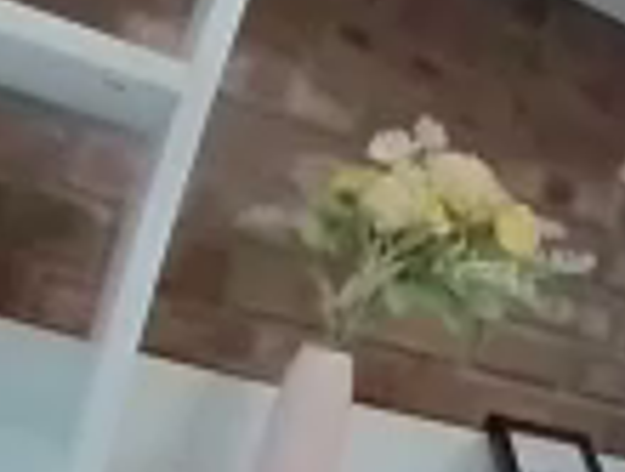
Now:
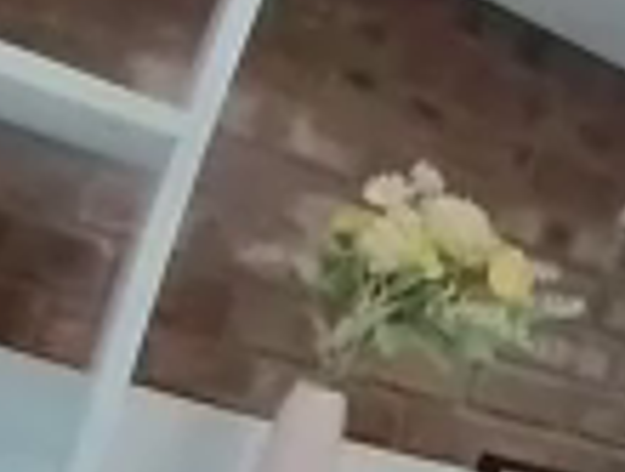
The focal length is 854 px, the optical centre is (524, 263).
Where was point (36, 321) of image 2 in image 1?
[33, 289]
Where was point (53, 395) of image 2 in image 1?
[54, 364]
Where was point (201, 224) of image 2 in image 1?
[201, 189]
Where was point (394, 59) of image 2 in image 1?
[392, 15]
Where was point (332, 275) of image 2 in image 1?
[336, 235]
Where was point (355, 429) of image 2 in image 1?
[362, 391]
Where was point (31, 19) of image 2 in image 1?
out of view
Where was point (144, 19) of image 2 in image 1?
out of view
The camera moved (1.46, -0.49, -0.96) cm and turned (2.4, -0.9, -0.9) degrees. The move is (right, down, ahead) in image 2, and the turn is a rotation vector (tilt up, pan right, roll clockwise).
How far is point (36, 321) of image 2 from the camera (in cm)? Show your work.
In image 1: (33, 289)
Lens distortion: too large to triangulate
Depth by eye ~ 64.9 cm
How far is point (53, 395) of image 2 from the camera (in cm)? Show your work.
In image 1: (54, 364)
Lens distortion: too large to triangulate
Depth by eye ~ 58.9 cm
